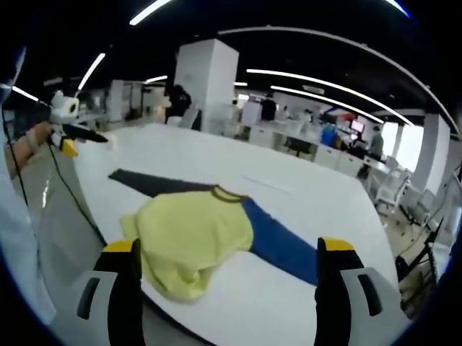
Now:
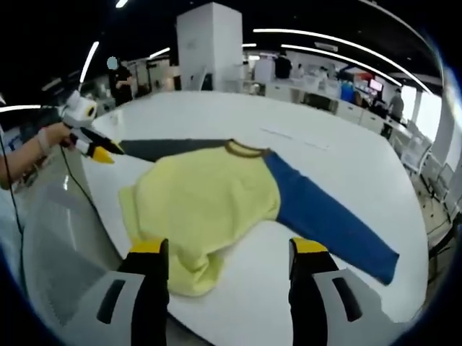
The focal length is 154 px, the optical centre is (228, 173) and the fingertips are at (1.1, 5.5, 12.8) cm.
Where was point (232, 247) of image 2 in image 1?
[216, 267]
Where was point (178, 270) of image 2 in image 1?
[176, 281]
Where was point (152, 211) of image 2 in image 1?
[153, 237]
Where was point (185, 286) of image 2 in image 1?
[183, 292]
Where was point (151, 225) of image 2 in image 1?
[153, 248]
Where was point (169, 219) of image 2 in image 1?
[167, 243]
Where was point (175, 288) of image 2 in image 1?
[174, 294]
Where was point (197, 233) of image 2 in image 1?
[190, 256]
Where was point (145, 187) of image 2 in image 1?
[146, 218]
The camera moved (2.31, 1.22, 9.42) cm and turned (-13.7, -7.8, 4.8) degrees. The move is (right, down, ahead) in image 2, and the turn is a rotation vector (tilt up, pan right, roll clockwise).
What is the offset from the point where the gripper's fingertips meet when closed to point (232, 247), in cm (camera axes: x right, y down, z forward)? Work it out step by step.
Match in image 1: (216, 267)
Lens distortion: too large to triangulate
Depth by eye ≈ 21.8 cm
Right of the camera ≈ 0.6 cm
Down from the camera ≈ 11.4 cm
Offset = (right, down, depth) - fingertips = (0.6, 11.4, 21.8) - (1.1, 5.5, 12.8) = (-0.5, 5.9, 9.0) cm
Between the fingers? no
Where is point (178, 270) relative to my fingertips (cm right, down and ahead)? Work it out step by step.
Match in image 1: (176, 281)
Lens distortion: too large to triangulate
Depth by eye ≈ 16.5 cm
Right of the camera ≈ -6.5 cm
Down from the camera ≈ 12.8 cm
Offset = (right, down, depth) - fingertips = (-6.5, 12.8, 16.5) - (1.1, 5.5, 12.8) = (-7.6, 7.3, 3.7) cm
Between the fingers? no
